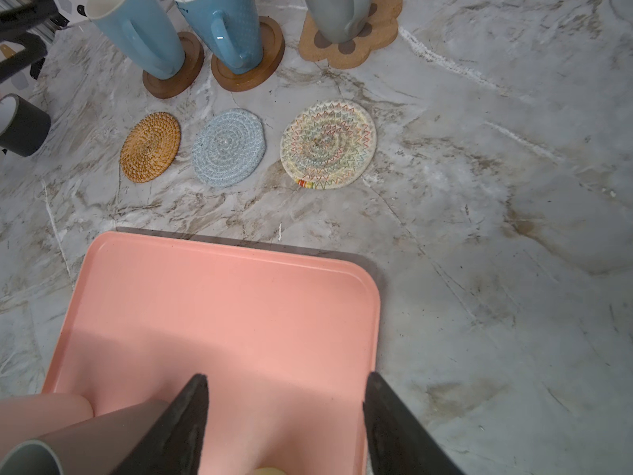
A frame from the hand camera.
1. For this image, is the paw coaster at [353, 50] less than 70 centimeters away from the camera?
Yes.
2. Relative to the spot at [398, 365], how far back does the spot at [318, 239] sit (centimetres)?
4.3
3. Range to the spot at [335, 439] (centimetres)?
22.7
4. What's the distance from my viewpoint to the spot at [12, 25] (centimetres)?
16.0
5. Tell me the distance between the camera and the spot at [263, 168]. (Unit: centimetres)
31.5
6. How far is the spot at [263, 168] located from the paw coaster at [353, 50] (centimetres)?
16.9
